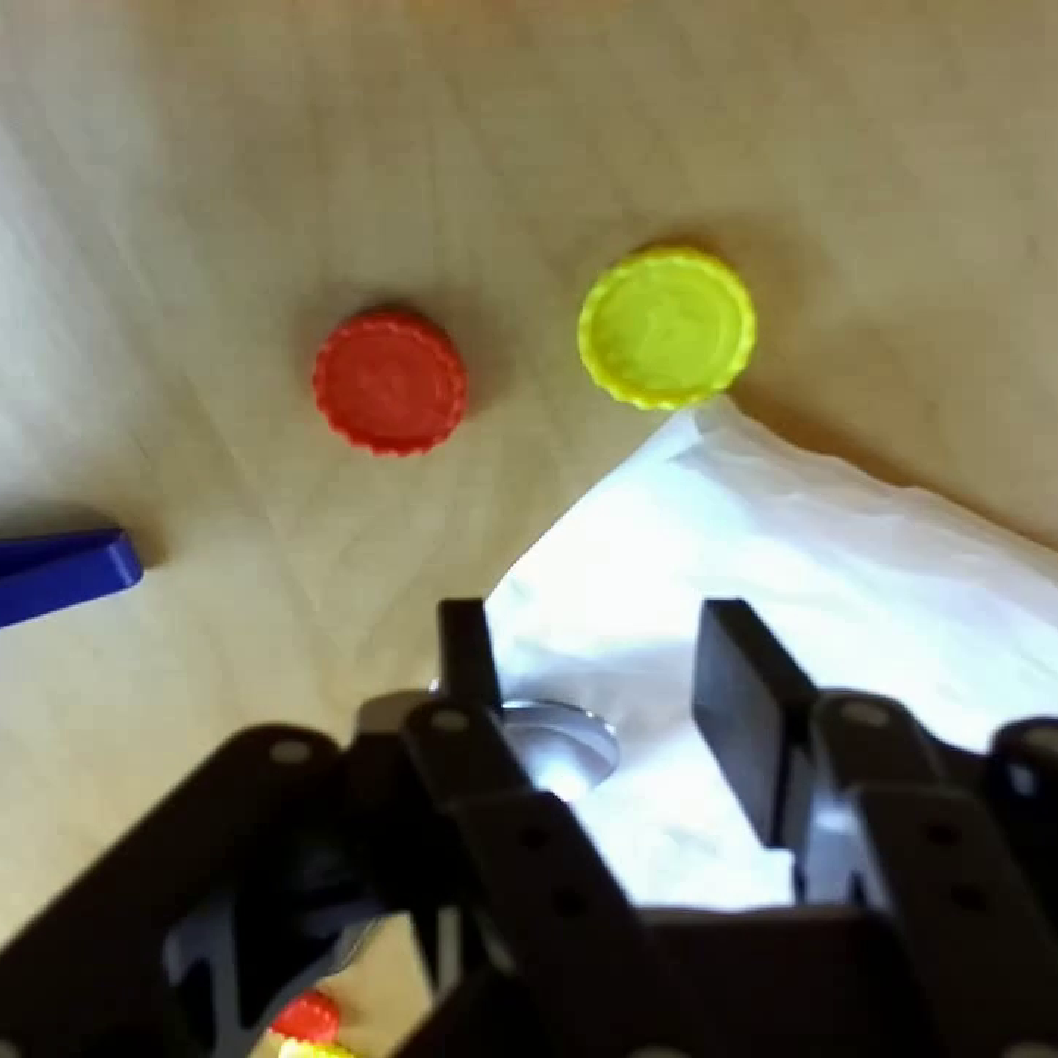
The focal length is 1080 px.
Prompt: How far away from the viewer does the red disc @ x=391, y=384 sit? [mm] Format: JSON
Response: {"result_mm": 222}

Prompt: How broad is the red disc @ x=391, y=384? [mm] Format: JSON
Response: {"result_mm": 32}

